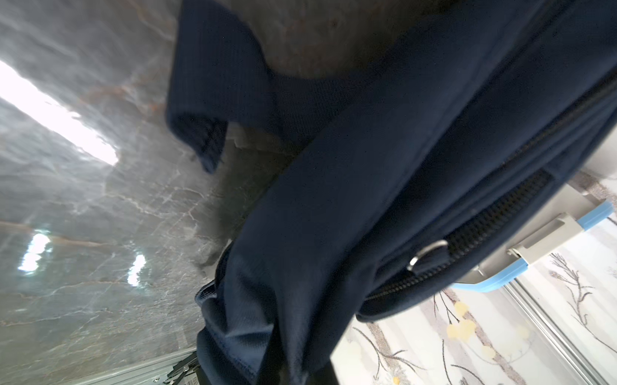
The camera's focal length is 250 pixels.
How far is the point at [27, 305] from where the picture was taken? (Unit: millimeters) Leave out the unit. 109
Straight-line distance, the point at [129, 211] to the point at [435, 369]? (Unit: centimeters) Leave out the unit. 95.8
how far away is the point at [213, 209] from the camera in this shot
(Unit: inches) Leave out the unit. 5.4
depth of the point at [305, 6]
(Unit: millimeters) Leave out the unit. 78
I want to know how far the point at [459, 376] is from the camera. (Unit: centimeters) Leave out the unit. 76.7
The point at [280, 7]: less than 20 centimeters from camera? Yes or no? yes
